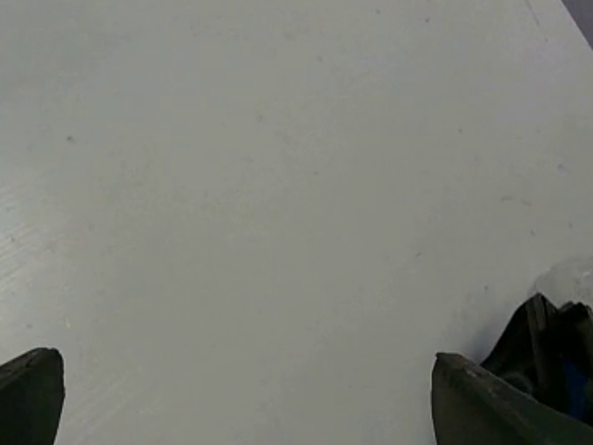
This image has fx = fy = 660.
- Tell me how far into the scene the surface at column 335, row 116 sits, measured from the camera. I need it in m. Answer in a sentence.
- Along the camera's viewing axis, the surface at column 335, row 116 is 0.484 metres out.
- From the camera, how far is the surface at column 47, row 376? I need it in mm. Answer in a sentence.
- The range from the camera to the surface at column 47, row 376 is 138 millimetres.
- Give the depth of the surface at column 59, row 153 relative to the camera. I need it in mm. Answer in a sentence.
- Seen from the camera, the surface at column 59, row 153 lies at a depth of 370 millimetres.
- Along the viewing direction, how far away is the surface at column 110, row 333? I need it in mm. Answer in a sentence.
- Along the camera's viewing axis, the surface at column 110, row 333 is 351 millimetres out.
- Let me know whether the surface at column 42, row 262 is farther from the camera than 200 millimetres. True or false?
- True.
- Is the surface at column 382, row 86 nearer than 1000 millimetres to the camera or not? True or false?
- True.
